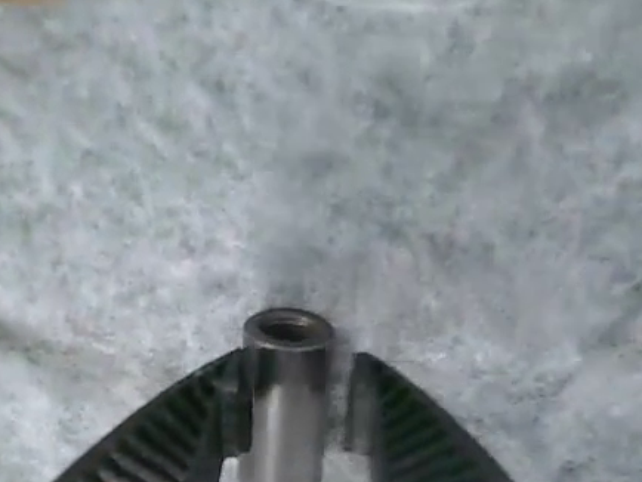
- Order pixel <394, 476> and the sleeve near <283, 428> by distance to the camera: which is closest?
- Pixel <394, 476>
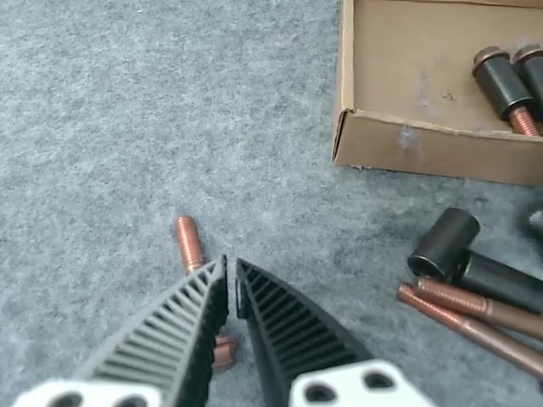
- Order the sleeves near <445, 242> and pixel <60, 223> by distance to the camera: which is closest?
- The sleeves near <445, 242>
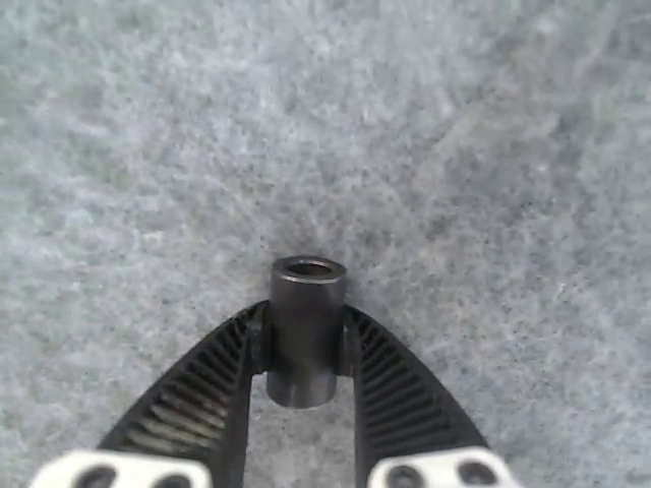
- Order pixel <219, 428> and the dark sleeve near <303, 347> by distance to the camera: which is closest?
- Pixel <219, 428>
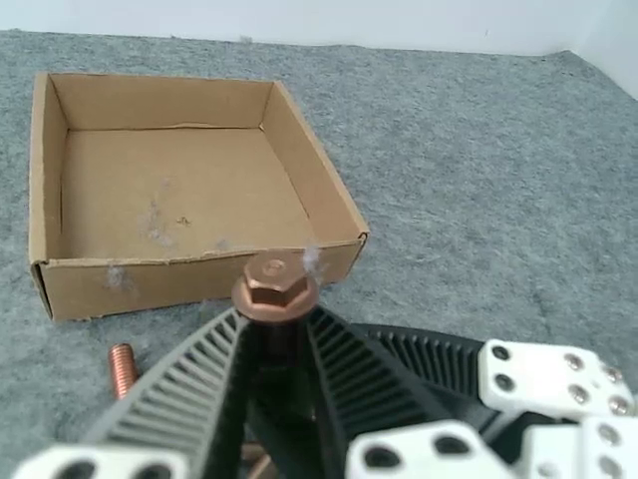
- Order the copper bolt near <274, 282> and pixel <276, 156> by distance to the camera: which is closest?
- The copper bolt near <274, 282>
